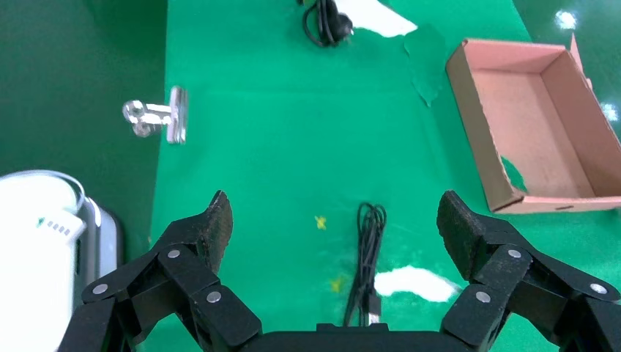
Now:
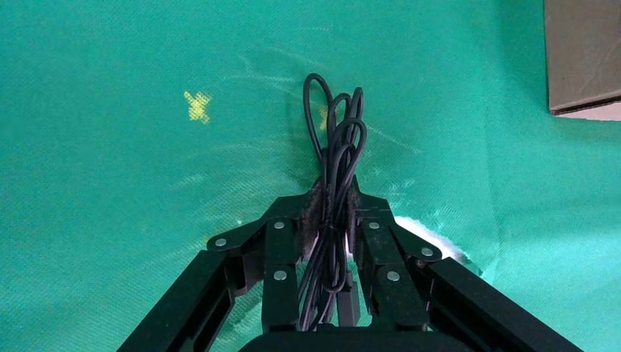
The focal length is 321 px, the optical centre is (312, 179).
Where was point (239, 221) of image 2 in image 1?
[342, 272]
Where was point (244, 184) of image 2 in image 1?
[344, 255]
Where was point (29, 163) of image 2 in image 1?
[257, 250]
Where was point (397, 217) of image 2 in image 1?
[417, 268]
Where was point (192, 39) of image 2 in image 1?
[316, 195]
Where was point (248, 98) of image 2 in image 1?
[341, 217]
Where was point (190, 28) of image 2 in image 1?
[315, 190]
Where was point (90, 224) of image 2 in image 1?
[281, 276]
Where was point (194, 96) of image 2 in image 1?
[319, 217]
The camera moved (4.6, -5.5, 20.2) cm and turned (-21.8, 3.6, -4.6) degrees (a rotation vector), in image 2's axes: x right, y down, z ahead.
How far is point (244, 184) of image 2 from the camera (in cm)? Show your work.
In image 1: (344, 255)
Lens distortion: small
With the camera's turn undone = (344, 255) rotated by (21.8, -3.6, 4.6) degrees = (322, 133)
Disparity in x = 322 - 244 = 78 px
Pixels from centre = 322 - 312 = 10 px
Depth = (focal length × move right - pixels from centre × move ahead) / disparity = (321 × 4.6 - 10 × 20.2) / 78 = (1476.6 - 202) / 78 = 1274.6 / 78 = 16.3 cm
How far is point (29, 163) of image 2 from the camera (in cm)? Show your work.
In image 1: (257, 250)
Lens distortion: small
With the camera's turn undone = (257, 250) rotated by (21.8, -3.6, 4.6) degrees = (236, 121)
Disparity in x = 236 - 29 = 207 px
Pixels from centre = 236 - 312 = -76 px
Depth = (focal length × move right - pixels from centre × move ahead) / disparity = (321 × 4.6 - (-76) × 20.2) / 207 = (1476.6 - (-1535.2)) / 207 = 3011.8 / 207 = 14.5 cm
